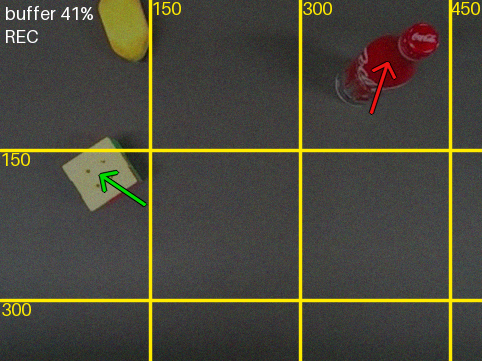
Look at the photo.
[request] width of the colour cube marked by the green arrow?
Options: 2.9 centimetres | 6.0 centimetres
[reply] 6.0 centimetres
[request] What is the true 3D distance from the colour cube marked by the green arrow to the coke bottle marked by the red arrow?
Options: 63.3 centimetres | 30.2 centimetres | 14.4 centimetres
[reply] 30.2 centimetres
